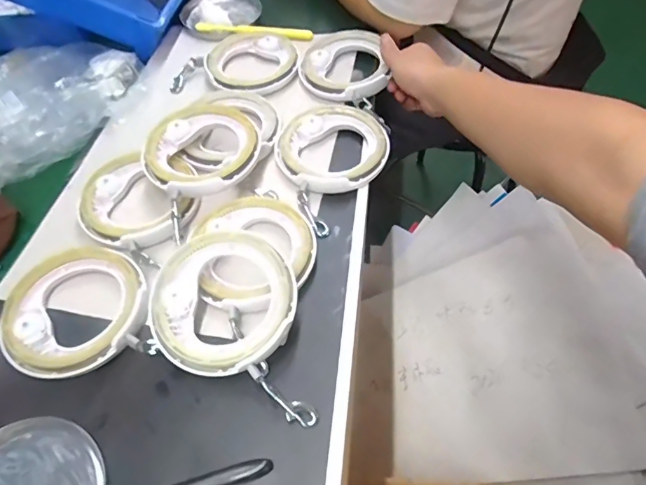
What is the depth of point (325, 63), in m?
0.624
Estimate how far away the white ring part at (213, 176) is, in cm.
52.9
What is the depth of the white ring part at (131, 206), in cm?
52.2
